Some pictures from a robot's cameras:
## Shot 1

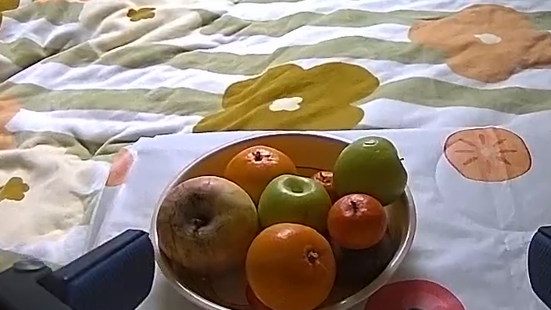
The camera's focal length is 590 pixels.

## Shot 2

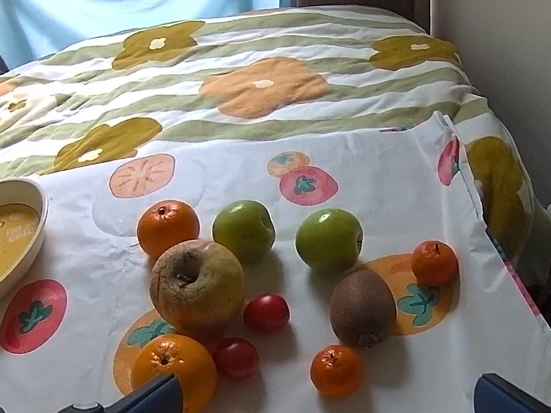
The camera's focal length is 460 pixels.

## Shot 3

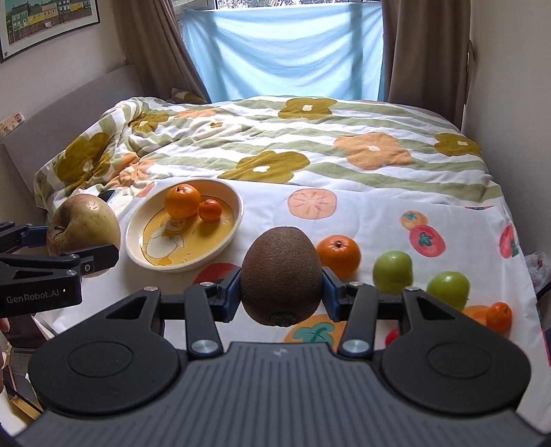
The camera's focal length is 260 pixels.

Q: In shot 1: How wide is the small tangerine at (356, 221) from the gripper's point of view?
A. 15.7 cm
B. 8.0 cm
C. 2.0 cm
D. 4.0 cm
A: D
